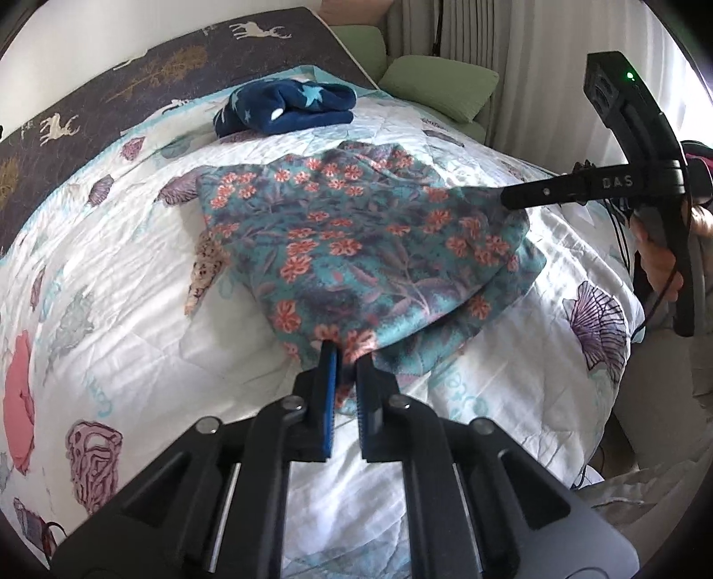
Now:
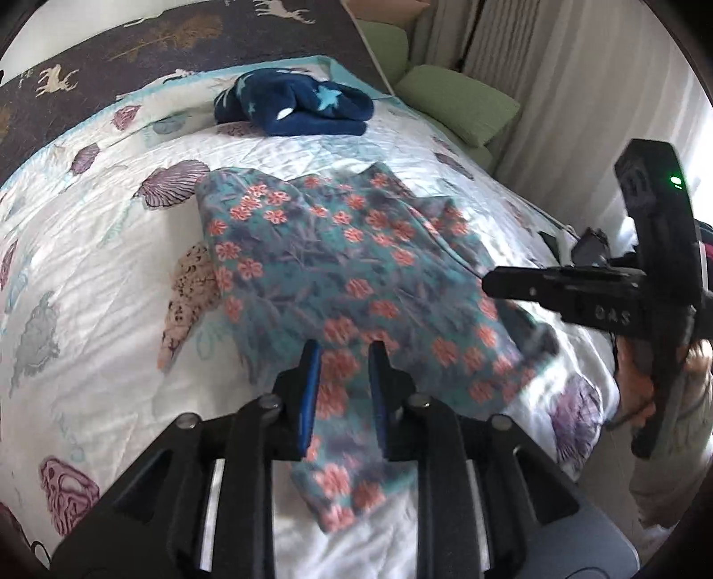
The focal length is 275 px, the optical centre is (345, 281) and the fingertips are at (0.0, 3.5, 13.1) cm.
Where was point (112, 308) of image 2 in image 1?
[143, 281]
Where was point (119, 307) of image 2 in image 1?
[150, 278]
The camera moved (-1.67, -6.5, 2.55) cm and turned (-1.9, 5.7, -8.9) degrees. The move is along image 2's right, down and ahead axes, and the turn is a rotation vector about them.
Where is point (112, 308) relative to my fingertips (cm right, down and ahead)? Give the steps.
Match in image 1: (143, 281)
Lens distortion: too large to triangulate
Estimated depth: about 17.7 cm
Right of the camera: about -20.6 cm
Down from the camera: about 2.4 cm
Offset = (right, down, depth) - fingertips = (-20.6, 2.4, 17.7) - (0.0, 3.5, 13.1) = (-20.6, -1.1, 4.6) cm
Between the fingers? no
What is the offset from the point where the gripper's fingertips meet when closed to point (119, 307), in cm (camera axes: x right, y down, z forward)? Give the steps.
Match in image 1: (150, 278)
Lens distortion: too large to triangulate
Estimated depth: about 17.9 cm
Right of the camera: about -19.7 cm
Down from the camera: about 2.3 cm
Offset = (right, down, depth) - fingertips = (-19.7, 2.3, 17.9) - (0.0, 3.5, 13.1) = (-19.7, -1.2, 4.8) cm
Between the fingers? no
